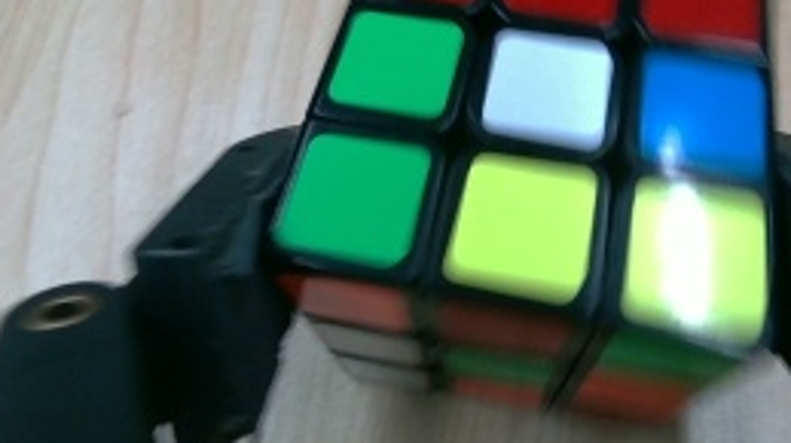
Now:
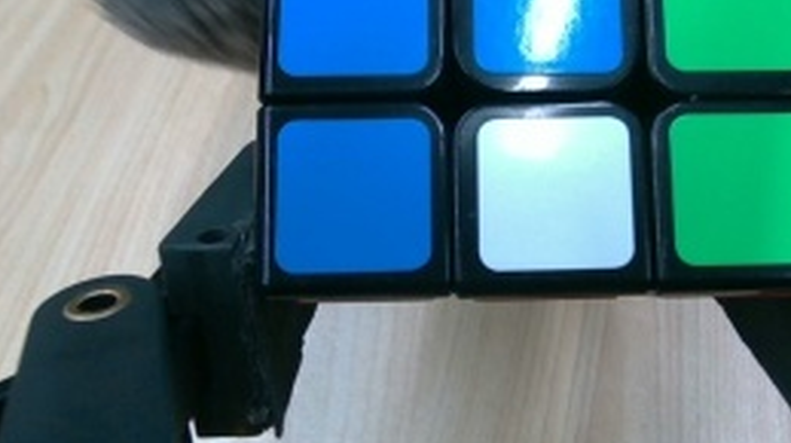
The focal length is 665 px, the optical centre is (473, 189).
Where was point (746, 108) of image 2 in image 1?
moved
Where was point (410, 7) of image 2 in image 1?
moved
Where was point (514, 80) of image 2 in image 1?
moved
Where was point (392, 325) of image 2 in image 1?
hidden
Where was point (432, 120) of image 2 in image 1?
moved
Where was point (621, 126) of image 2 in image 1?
moved
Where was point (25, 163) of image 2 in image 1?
out of view
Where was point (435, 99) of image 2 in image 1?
moved
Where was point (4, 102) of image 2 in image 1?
out of view
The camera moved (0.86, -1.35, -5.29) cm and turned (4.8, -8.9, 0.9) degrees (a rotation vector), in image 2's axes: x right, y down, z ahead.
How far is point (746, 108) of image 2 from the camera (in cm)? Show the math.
In image 1: it moved, so can't triangulate
Estimated depth: about 7.4 cm
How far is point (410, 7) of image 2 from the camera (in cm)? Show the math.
In image 1: it moved, so can't triangulate
Estimated depth: about 7.5 cm
